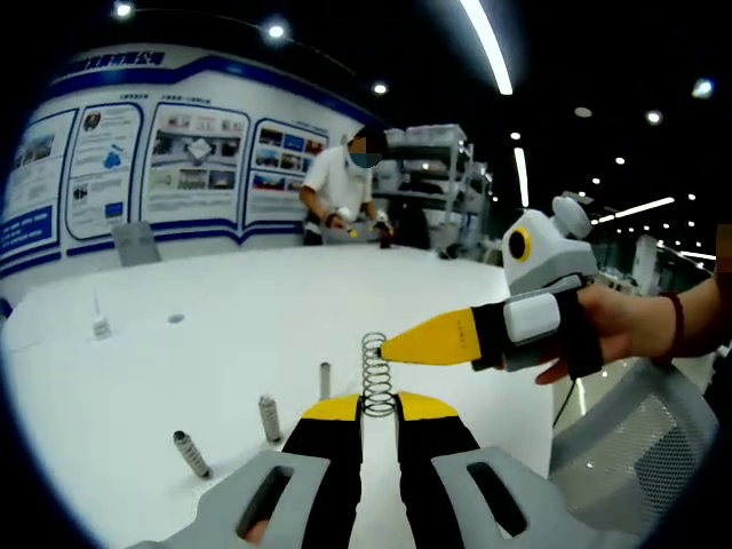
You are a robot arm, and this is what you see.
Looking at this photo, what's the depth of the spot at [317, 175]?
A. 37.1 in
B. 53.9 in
B
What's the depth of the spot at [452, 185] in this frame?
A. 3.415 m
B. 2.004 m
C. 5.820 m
B
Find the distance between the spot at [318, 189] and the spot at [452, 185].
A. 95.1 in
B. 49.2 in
B
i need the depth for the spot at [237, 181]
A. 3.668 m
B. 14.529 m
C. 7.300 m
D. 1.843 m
D
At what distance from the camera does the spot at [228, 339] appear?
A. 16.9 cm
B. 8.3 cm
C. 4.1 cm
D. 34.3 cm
D
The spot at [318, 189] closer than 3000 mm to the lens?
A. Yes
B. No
A
